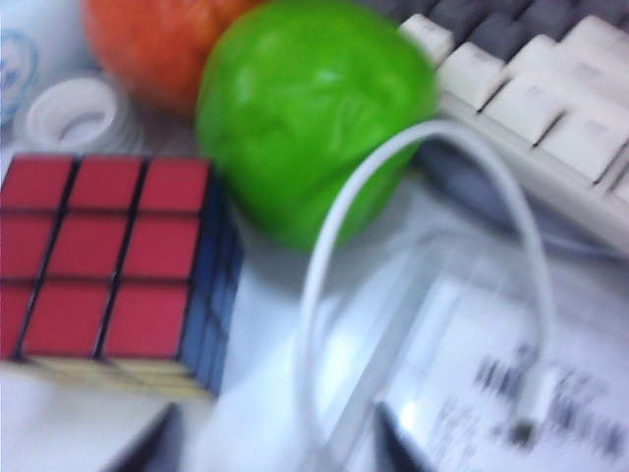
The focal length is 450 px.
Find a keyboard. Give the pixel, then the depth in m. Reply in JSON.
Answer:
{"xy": [531, 109], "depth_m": 0.163}

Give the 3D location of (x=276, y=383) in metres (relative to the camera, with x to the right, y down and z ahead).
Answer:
(-0.015, 0.051, 0.153)

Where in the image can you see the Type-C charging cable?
(324, 256)

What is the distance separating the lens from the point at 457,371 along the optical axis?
0.154 metres

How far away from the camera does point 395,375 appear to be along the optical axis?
0.504 feet

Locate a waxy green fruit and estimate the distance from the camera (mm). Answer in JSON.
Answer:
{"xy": [314, 118], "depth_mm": 119}

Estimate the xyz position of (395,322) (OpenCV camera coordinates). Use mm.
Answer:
(27, 32, 163)

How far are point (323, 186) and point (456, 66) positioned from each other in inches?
3.40

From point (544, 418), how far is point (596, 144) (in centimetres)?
9.5

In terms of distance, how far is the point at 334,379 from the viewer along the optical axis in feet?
0.504

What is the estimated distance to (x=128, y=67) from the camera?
0.527 ft

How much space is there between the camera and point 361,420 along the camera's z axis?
14.8cm

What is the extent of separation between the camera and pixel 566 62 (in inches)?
6.58

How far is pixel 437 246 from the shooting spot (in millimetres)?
176

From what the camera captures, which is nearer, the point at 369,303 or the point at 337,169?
the point at 337,169

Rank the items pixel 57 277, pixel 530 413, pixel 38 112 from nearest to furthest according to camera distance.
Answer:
pixel 57 277, pixel 530 413, pixel 38 112

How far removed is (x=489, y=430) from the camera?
5.72 inches

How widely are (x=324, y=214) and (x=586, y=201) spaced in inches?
3.68

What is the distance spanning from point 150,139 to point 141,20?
0.188ft

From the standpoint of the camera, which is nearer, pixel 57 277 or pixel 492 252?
pixel 57 277
